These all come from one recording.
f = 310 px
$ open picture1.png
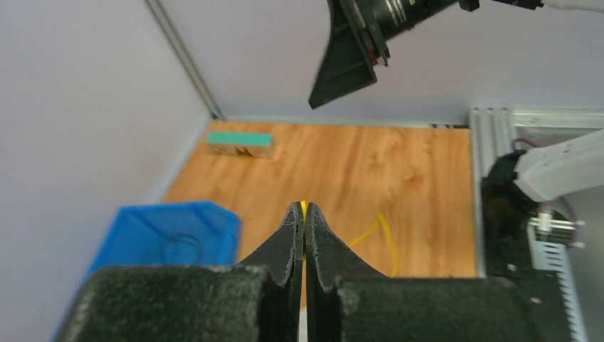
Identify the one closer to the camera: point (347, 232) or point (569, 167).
Between point (347, 232) and point (569, 167), the lens is nearest to point (569, 167).
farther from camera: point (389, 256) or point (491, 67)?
Between point (389, 256) and point (491, 67), the more distant from the lens is point (491, 67).
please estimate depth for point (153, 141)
Relative to the camera, point (153, 141) sits at a depth of 30.5 inches.
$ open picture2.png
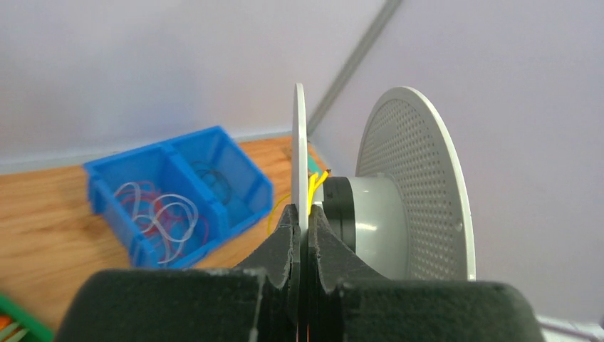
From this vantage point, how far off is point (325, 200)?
The estimated depth of point (325, 200) from the camera is 7.0 inches.
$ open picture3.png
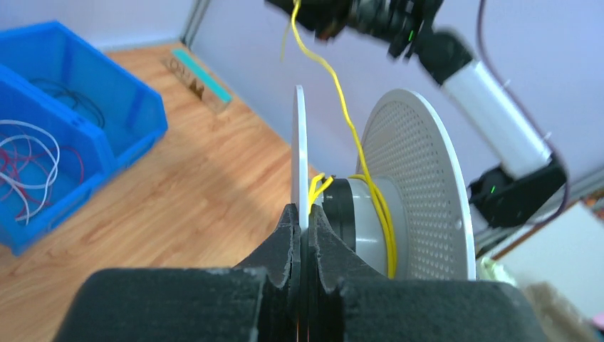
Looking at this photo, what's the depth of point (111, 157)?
Point (111, 157) sits 18.4 inches from the camera.
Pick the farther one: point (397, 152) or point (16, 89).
Looking at point (397, 152) and point (16, 89), the one further back is point (16, 89).
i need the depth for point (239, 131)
The range from the camera to point (239, 131) is 31.7 inches.
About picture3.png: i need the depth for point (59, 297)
Point (59, 297) has a depth from the camera of 15.5 inches.
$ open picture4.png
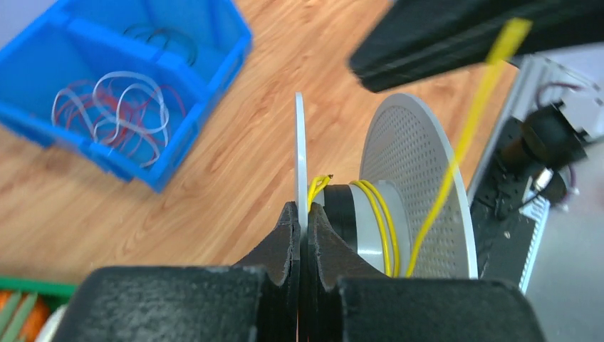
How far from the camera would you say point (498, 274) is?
From the viewpoint of this photo, point (498, 274) is 17.8 inches away.
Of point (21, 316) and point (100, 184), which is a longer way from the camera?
Out of point (21, 316) and point (100, 184), the one further from the camera is point (100, 184).
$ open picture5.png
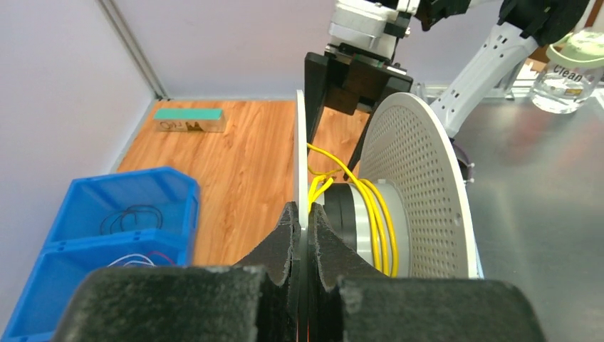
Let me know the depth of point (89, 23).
From the lens, point (89, 23) is about 28.8 inches away.
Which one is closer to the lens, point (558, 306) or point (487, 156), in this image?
Of point (558, 306) and point (487, 156), the lower depth value goes to point (558, 306).
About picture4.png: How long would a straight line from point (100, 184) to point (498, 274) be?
Point (100, 184) and point (498, 274) sit about 23.7 inches from each other.
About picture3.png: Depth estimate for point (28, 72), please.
The distance between the lens and point (28, 72) is 20.3 inches.
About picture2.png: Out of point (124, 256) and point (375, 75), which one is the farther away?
When point (124, 256) and point (375, 75) are compared by camera distance, the farther is point (375, 75).
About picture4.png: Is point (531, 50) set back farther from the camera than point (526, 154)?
No
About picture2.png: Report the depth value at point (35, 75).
Point (35, 75) appears at a camera distance of 19.4 inches.
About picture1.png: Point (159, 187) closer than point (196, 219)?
No
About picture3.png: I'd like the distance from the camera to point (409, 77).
Seen from the camera, point (409, 77) lies at a depth of 30.0 inches.
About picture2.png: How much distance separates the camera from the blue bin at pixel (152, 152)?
The distance from the camera to the blue bin at pixel (152, 152) is 24.4 inches.
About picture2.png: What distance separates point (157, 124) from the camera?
From where the picture was taken, point (157, 124) is about 28.3 inches away.
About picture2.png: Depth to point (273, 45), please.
Point (273, 45) is at a depth of 29.1 inches.
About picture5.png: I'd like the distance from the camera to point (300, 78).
Point (300, 78) sits 35.5 inches from the camera.
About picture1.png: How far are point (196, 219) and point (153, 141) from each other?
The real-world distance between point (196, 219) and point (153, 141) is approximately 11.1 inches.
